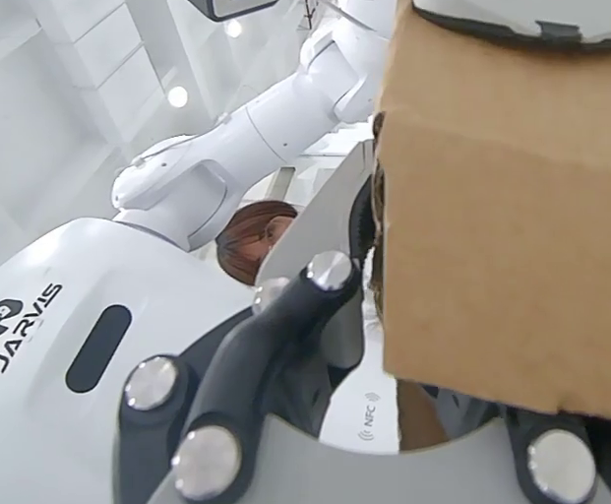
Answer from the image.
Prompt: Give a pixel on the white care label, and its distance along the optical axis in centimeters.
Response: not found

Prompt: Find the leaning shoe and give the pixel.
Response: not in view

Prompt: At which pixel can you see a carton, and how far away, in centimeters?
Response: (x=580, y=228), 6.6 cm

